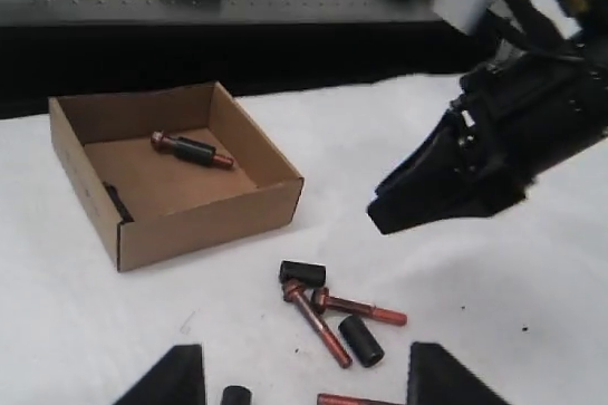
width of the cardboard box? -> 15 centimetres
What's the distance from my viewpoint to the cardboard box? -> 38 centimetres
